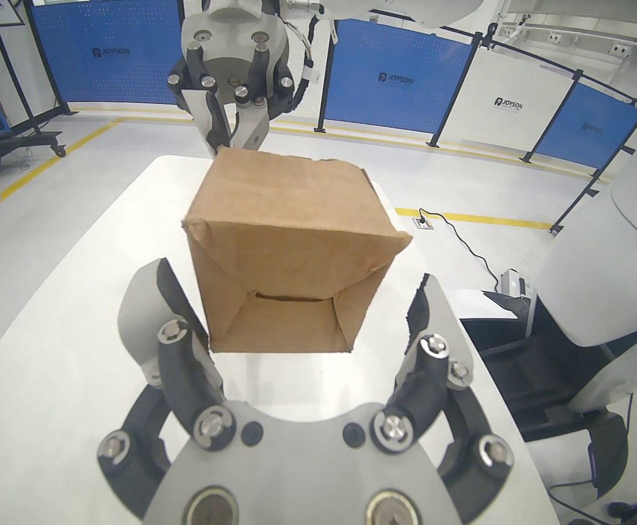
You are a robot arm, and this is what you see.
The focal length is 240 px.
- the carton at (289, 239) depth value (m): 0.08
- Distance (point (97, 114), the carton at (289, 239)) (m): 3.81
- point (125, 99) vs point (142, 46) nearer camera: point (142, 46)
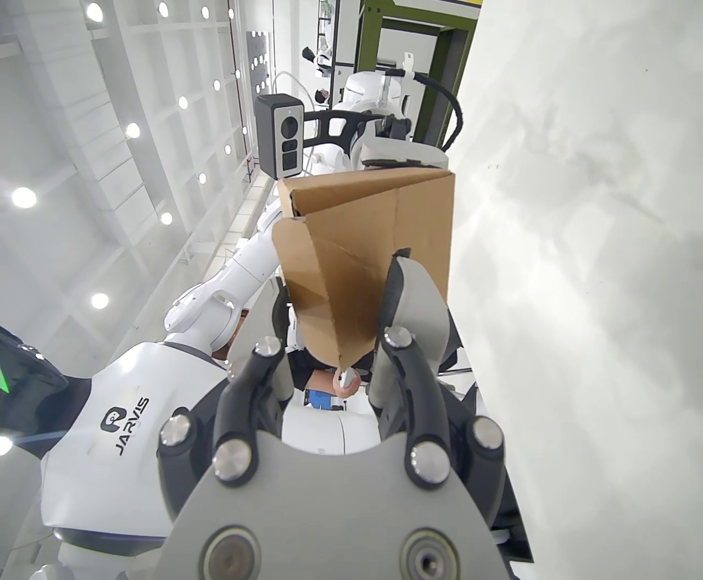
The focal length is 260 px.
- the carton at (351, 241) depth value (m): 0.13
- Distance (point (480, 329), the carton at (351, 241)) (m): 0.36
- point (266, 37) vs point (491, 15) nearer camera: point (491, 15)
